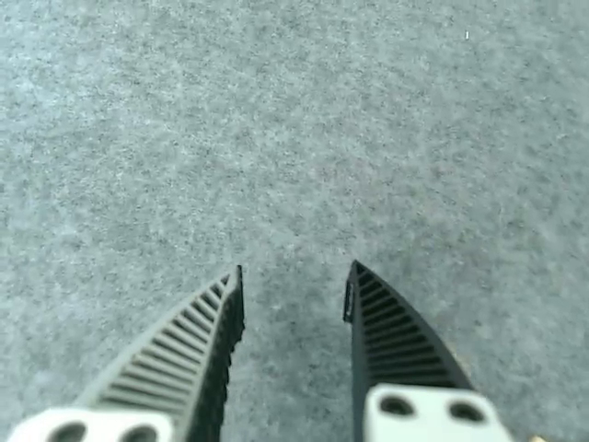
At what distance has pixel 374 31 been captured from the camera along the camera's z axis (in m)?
0.235

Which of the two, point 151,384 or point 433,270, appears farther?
point 433,270

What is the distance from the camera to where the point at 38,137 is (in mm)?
192

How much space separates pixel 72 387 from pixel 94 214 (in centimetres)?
7.1

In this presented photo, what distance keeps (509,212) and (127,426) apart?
0.196 meters

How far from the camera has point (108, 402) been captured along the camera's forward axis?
8.0 centimetres

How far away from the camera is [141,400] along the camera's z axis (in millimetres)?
80

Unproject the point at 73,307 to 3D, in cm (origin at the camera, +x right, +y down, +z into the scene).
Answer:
(-9.0, 3.5, 17.0)

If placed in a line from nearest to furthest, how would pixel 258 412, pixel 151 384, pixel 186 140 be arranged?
pixel 151 384 → pixel 258 412 → pixel 186 140

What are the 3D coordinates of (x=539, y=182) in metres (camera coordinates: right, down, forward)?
(0.127, -0.020, 0.214)

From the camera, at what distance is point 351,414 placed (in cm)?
16.8

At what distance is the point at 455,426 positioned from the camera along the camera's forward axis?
0.071 m

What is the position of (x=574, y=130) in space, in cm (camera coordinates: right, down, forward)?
(15.4, -5.0, 22.8)

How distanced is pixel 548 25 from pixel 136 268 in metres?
0.271

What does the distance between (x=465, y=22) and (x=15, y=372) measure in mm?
285

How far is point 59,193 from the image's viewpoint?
0.607 feet

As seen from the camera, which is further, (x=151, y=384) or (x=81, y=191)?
(x=81, y=191)

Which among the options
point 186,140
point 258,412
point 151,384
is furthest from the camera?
point 186,140

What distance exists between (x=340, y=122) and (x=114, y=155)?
0.111 meters

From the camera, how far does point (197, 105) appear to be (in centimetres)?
20.8

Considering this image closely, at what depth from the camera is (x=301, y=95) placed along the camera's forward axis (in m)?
0.216

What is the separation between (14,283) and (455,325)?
0.617ft

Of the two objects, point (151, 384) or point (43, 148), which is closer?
point (151, 384)
